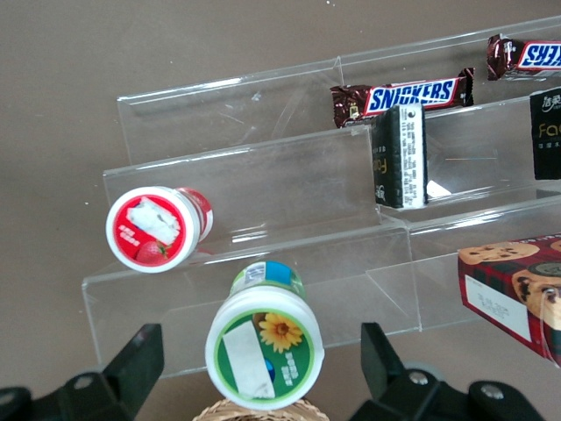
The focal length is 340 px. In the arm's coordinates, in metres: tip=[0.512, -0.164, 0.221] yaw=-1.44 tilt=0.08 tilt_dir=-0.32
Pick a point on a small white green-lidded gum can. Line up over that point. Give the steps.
Small white green-lidded gum can: at (264, 351)
Spot straight below the gripper: (263, 327)
Gap right in the picture ~ 0.000 m
Gap up in the picture ~ -0.010 m
Picture right, in the arm's axes = (cos(yaw), sin(yaw)) = (cos(-1.44), sin(-1.44)) = (0.130, -0.991)
Picture up, in the arm's axes = (-sin(yaw), cos(yaw)) = (0.991, 0.130)
Move = gap right * picture right + gap up * picture up = 0.000 * (0.130, -0.991) + (-0.010) * (0.991, 0.130) = (-0.010, -0.001) m
New position = tip + move = (0.512, -0.164) + (-0.010, -0.001) = (0.502, -0.165) m
Distance to move = sqrt((-0.010)**2 + (-0.001)**2) = 0.010 m
Lined up already (within 0.02 m)? 0.010 < 0.02, so yes
